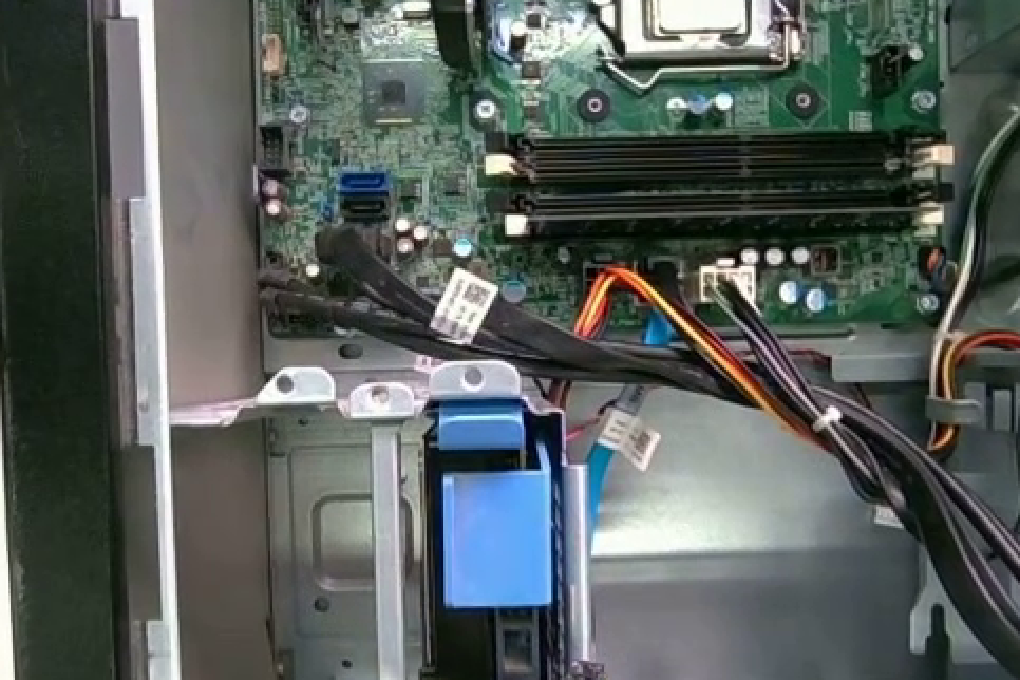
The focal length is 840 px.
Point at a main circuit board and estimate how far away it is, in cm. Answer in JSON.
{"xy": [360, 96], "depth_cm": 29.9}
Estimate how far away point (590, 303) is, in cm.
26.9
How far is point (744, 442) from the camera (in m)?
0.321
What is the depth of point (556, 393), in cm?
25.3
